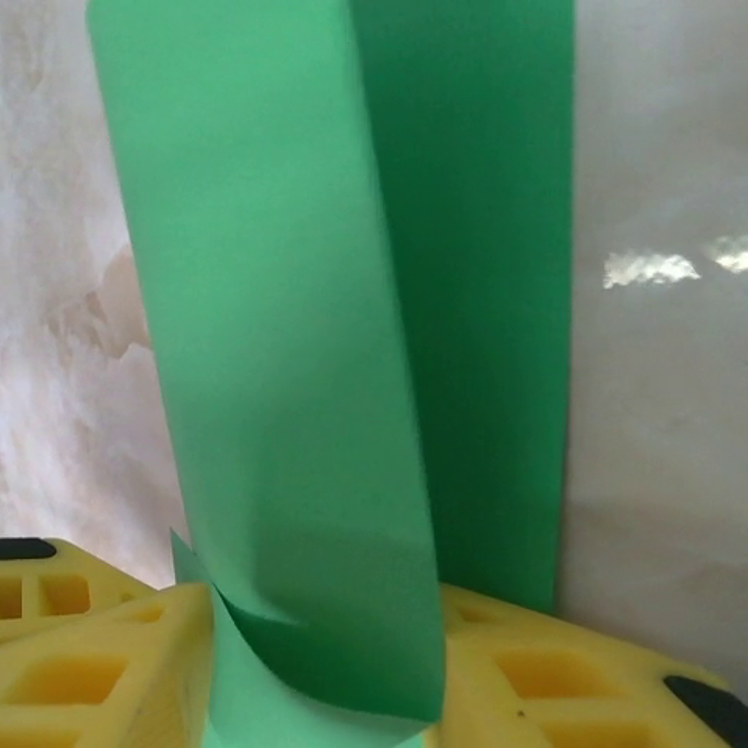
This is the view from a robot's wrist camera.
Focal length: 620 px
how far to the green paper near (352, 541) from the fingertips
2.0 cm.

